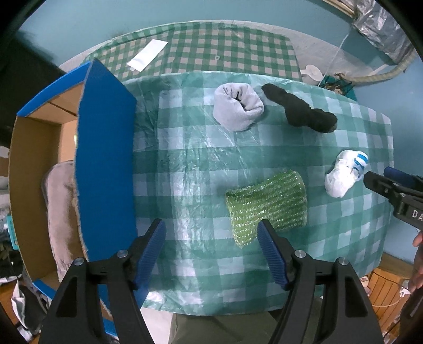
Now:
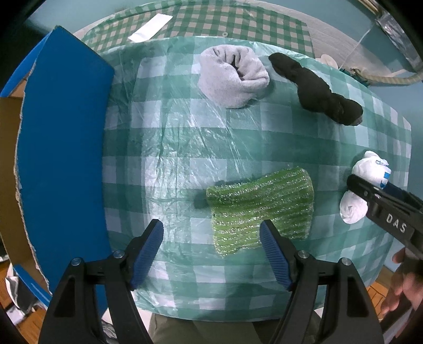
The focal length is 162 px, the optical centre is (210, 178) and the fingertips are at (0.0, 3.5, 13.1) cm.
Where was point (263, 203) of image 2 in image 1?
[268, 199]
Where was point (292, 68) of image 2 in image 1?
[280, 95]
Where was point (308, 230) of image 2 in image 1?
[306, 218]
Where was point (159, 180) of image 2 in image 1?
[186, 190]
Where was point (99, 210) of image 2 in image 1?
[132, 219]
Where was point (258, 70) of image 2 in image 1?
[256, 102]
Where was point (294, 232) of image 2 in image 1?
[295, 220]
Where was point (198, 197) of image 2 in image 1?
[218, 200]
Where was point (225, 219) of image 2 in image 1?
[241, 215]
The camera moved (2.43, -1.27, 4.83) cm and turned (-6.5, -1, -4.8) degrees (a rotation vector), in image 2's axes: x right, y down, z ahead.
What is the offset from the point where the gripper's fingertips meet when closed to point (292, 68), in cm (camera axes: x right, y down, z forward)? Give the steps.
Match in image 1: (280, 95)
Lens distortion: too large to triangulate
Depth ≈ 11.7 cm
Right of the camera ≈ 8.1 cm
Down from the camera ≈ -10.7 cm
From the fingertips = (right, down, depth) - fingertips = (8.1, -10.7, 11.7) - (0.0, 3.5, 13.1) = (8.1, -14.2, -1.4) cm
Is that point where the fingertips would close? no
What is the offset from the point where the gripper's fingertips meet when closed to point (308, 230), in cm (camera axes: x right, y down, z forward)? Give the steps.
Match in image 1: (306, 218)
Lens distortion: significant, but it mostly cancels in the depth
Without the rotation = (306, 218) rotated by (6.5, 1, 4.8) degrees = (305, 207)
Disparity in y = 207 - 230 = -23 px
Pixels from centre = 207 - 178 = 29 px
Depth = (focal length × move down - pixels from centre × move ahead) / disparity = (162 × (-1.27) - 29 × 4.83) / (-23) = (-205.74 - 140.07) / (-23) = -345.81 / (-23) = 15.0 cm
Right of the camera ≈ 11.0 cm
Down from the camera ≈ 5.9 cm
From the fingertips = (right, down, depth) - fingertips = (11.0, 5.9, 15.0) - (0.0, 3.5, 13.1) = (11.0, 2.4, 1.9) cm
Is that point where the fingertips would close? no
